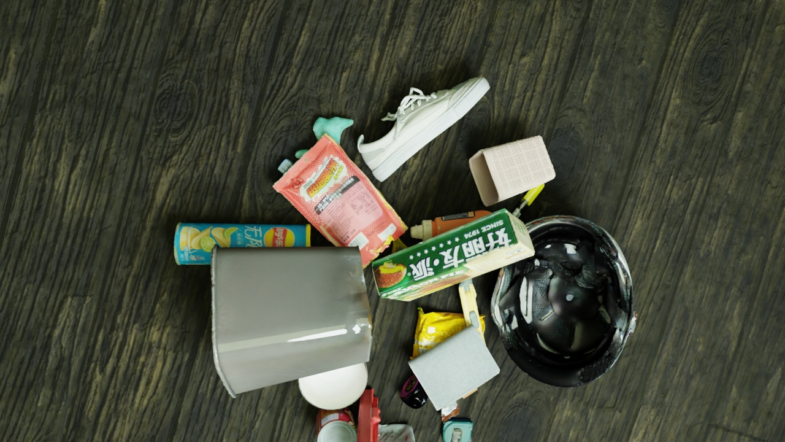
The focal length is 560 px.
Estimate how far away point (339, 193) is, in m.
0.889
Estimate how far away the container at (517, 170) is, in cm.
95.9
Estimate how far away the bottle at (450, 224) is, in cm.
97.7
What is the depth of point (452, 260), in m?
0.870
